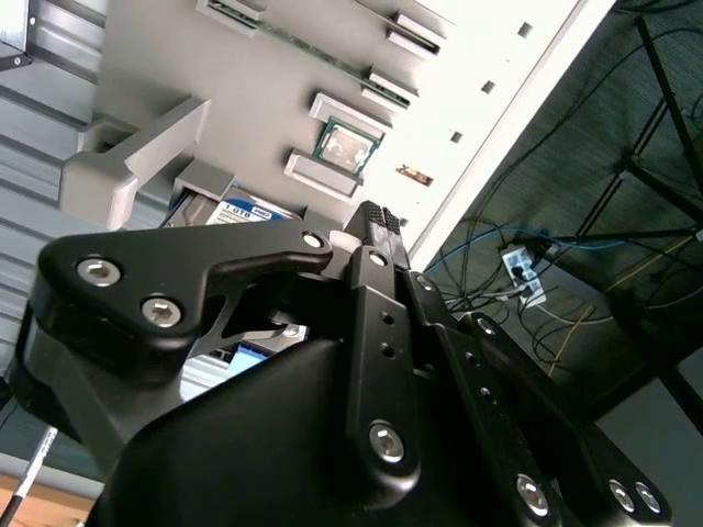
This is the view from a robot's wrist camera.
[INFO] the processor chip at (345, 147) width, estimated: 1.4 inches
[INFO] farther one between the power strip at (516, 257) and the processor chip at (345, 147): The power strip
